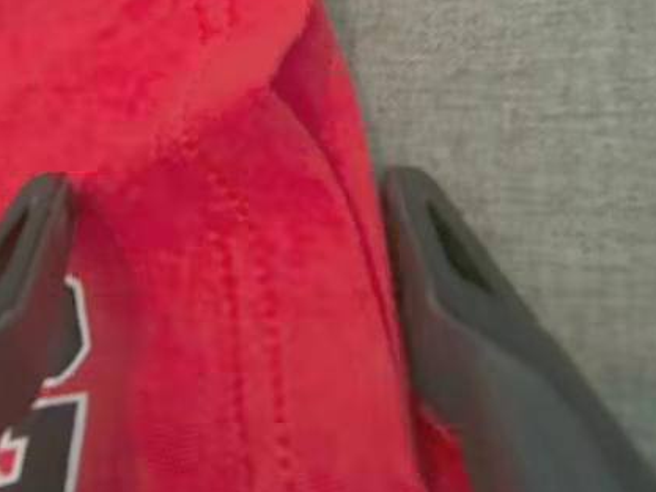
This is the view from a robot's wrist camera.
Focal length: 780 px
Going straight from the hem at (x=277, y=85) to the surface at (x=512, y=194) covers 3.3cm.
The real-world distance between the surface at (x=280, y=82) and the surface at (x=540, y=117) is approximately 3.4cm.
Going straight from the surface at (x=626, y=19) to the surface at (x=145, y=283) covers 7.1cm.
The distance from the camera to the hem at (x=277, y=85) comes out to 10.7cm.
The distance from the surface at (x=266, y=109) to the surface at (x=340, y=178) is 1.3cm.
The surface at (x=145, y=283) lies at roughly 10.6cm from the camera.
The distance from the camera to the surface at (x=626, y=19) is 10.3cm.
